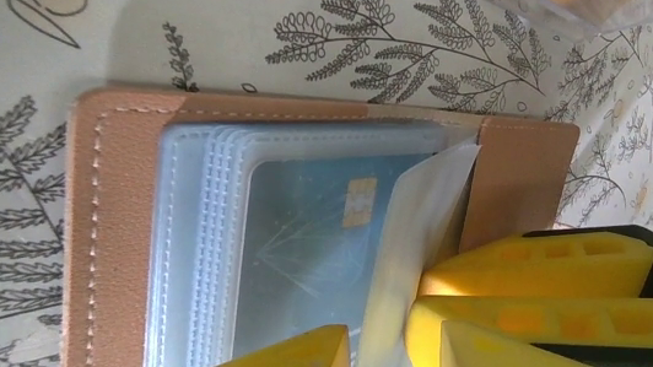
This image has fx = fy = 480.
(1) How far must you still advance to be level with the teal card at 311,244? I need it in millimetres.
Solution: 12 millimetres.
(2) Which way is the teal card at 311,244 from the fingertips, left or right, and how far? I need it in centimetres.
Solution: Left: 1.7 centimetres.
